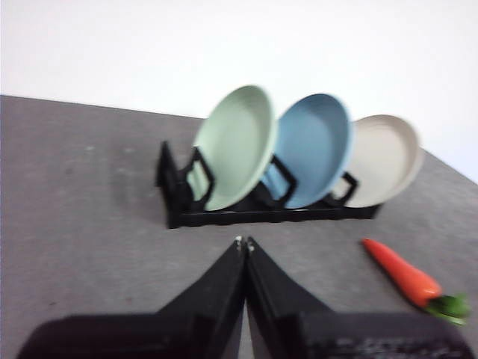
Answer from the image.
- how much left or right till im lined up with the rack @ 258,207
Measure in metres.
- To line the gripper up with the rack @ 258,207, it needs to move 0.023 m to the right.
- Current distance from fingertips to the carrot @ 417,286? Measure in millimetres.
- Right now, the carrot @ 417,286 is 439 mm from the gripper tips.
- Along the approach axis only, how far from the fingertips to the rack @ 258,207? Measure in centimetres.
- The approach-axis offset between the TCP and the rack @ 258,207 is 40.7 cm.
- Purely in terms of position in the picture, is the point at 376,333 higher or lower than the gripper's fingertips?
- In the picture, the point at 376,333 appears lower than the gripper's fingertips.
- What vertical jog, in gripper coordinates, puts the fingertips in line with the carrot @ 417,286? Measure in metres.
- The TCP, moving up or down in the gripper's frame to center on the carrot @ 417,286, needs to go 0.235 m down.
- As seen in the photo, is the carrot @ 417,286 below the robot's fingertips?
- Yes.
